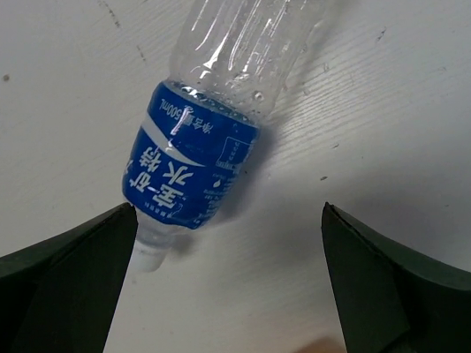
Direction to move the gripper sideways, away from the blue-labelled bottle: left.
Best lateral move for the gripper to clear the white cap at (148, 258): right.
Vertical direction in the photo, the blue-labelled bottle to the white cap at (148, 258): down.
